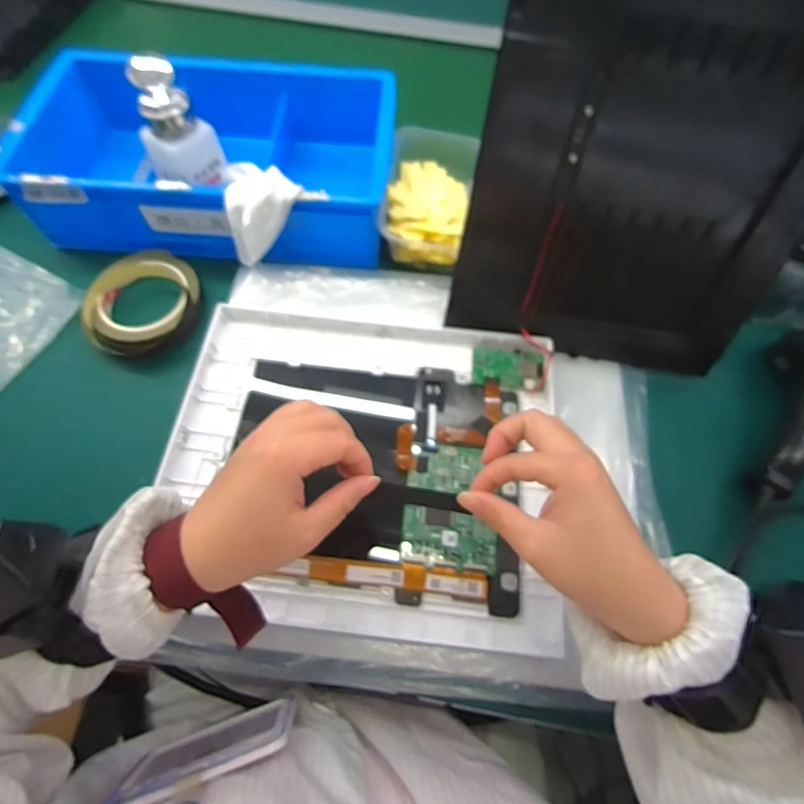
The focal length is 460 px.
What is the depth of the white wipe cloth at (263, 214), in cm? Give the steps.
Endpoints: (252, 164), (252, 266)
Physical size ≈ 9.6 cm
Size in the image = 266 - 164 = 102 px
Depth = focal length × physical size / size in the image = 460 × 9.6 / 102 = 43.3 cm
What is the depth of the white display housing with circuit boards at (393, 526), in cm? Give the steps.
Endpoints: (178, 407), (551, 407)
Physical size ≈ 29.8 cm
Size in the image = 551 - 178 = 373 px
Depth = focal length × physical size / size in the image = 460 × 29.8 / 373 = 36.8 cm
